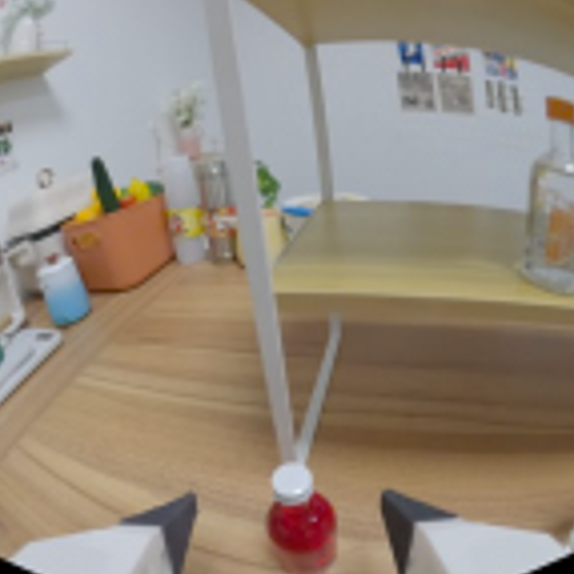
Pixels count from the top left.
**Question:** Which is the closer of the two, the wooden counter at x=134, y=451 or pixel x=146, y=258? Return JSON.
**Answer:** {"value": "wooden counter at x=134, y=451"}

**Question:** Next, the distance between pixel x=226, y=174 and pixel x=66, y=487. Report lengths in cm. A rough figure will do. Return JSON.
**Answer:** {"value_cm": 54}

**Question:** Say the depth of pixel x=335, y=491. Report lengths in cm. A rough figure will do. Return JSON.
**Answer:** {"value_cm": 22}

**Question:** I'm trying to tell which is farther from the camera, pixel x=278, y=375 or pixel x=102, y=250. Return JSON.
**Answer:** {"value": "pixel x=102, y=250"}

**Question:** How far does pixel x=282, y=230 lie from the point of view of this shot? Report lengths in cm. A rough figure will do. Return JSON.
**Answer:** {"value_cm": 59}

